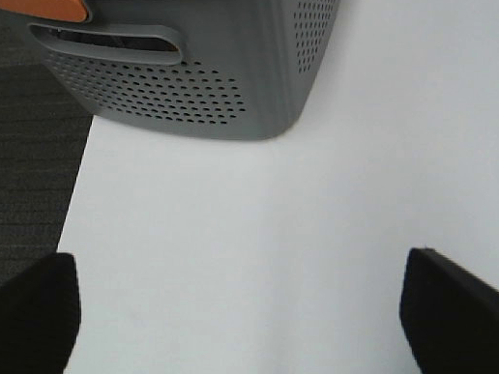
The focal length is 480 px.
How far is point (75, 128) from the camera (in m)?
1.359
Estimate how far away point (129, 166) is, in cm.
44.9
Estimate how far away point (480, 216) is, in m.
0.365
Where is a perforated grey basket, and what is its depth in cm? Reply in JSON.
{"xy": [245, 35], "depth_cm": 30.7}
